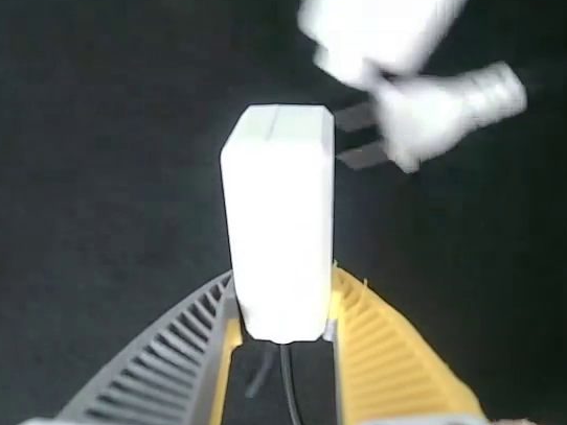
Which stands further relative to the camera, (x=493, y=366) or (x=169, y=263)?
(x=493, y=366)

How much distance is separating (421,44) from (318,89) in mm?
33

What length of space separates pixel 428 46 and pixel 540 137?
4.7cm

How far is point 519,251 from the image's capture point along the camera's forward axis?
166mm

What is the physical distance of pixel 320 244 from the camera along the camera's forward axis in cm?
10.8

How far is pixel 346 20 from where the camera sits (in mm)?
117

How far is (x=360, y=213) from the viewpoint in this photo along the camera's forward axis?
159 mm

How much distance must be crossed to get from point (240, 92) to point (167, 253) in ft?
0.205

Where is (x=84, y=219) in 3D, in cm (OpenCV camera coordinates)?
(-6.7, 0.2, 16.0)

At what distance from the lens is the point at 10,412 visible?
20.3 cm

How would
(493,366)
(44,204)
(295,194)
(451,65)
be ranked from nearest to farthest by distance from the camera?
(295,194) → (451,65) → (44,204) → (493,366)

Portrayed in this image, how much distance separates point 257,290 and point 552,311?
126 mm

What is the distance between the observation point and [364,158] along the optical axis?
0.150 metres

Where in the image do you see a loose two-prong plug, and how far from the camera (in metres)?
(441, 109), 0.138 metres

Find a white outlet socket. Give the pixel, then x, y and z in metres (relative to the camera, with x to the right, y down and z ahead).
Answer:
[277,218], at (-0.001, 0.001, 0.103)

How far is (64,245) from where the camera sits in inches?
6.49

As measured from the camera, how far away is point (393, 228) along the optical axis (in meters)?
0.162

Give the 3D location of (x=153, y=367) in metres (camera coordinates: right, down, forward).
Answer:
(-0.025, 0.029, 0.090)

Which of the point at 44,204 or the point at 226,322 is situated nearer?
the point at 226,322
